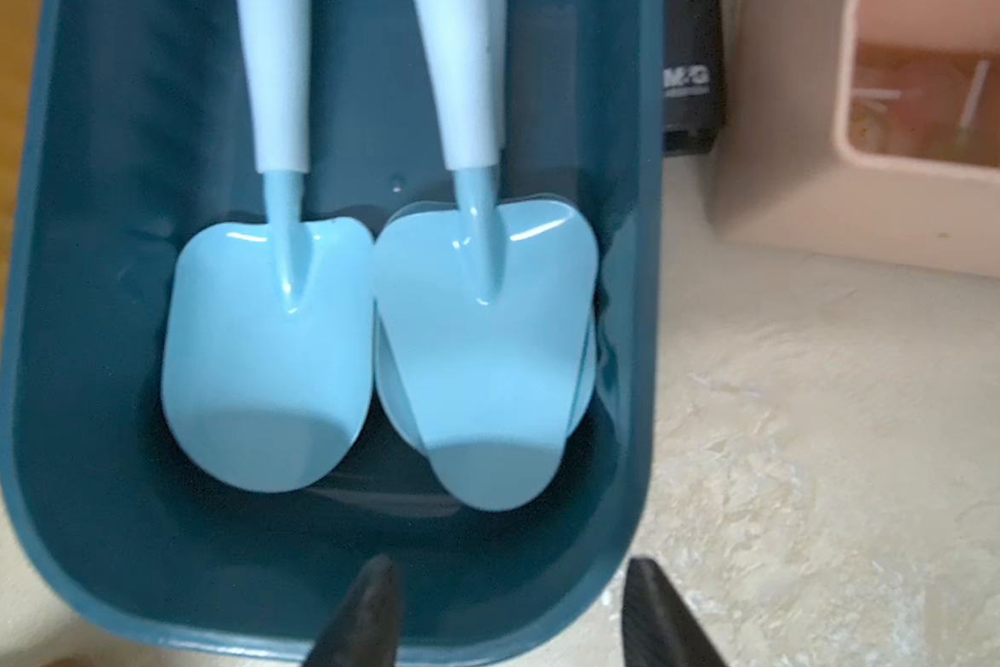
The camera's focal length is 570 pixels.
If we cropped this photo down to only its right half, would the part of the blue box located at (186, 562) still be in it?
=> No
The blue box located at (186, 562) should sit in the middle of the final image. Trimming is not allowed, only adding canvas: which side, left or right?
=> Left
